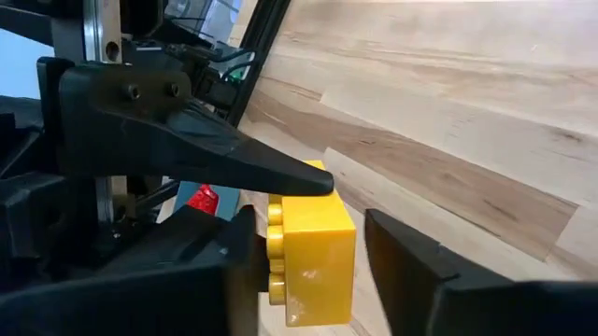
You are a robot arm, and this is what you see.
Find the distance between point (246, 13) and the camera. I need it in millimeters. 592 mm
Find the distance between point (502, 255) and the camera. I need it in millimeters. 216 mm
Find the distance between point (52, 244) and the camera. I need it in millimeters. 103 mm
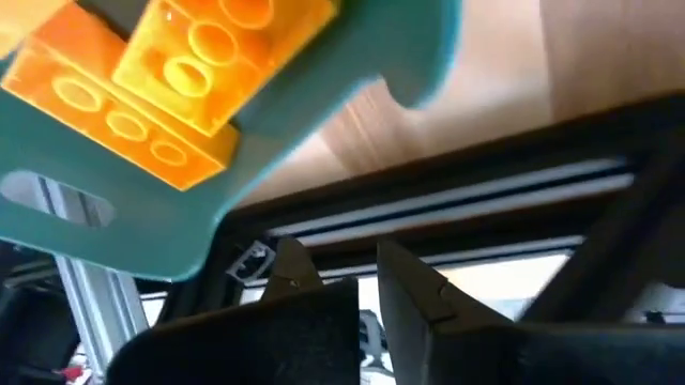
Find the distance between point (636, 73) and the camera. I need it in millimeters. 112 mm
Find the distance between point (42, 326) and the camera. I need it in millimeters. 306 mm
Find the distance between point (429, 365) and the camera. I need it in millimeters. 66 mm
